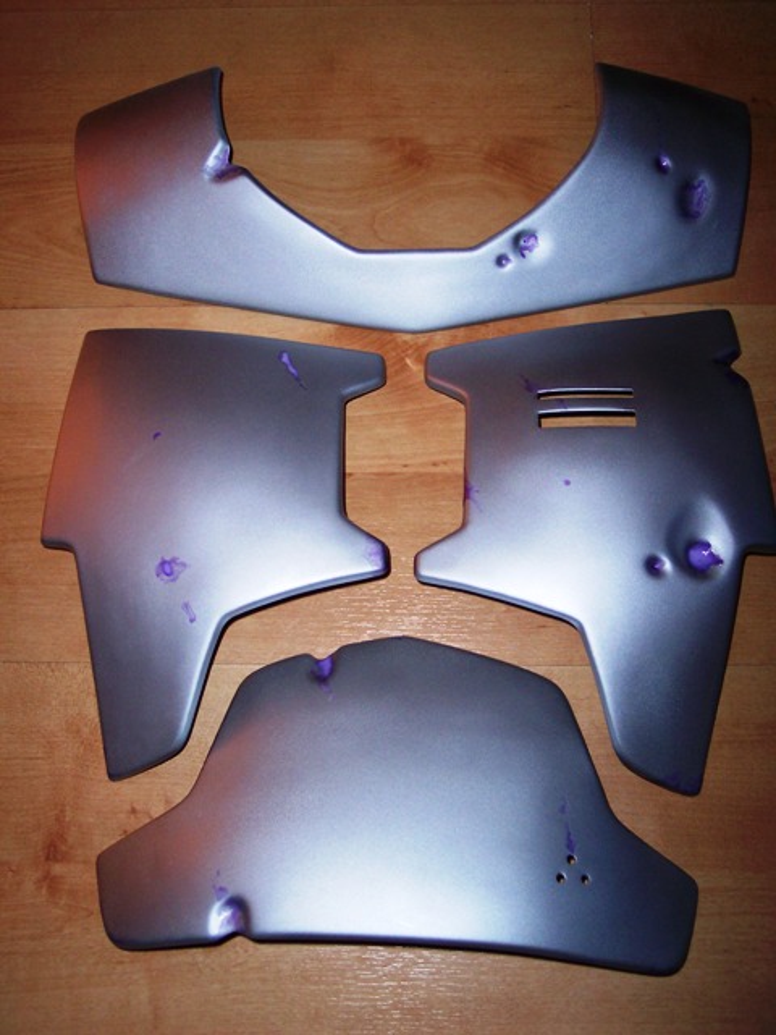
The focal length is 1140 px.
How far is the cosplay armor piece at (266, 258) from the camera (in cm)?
61.5
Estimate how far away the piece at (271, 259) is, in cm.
61.5
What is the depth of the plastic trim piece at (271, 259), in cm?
61.5
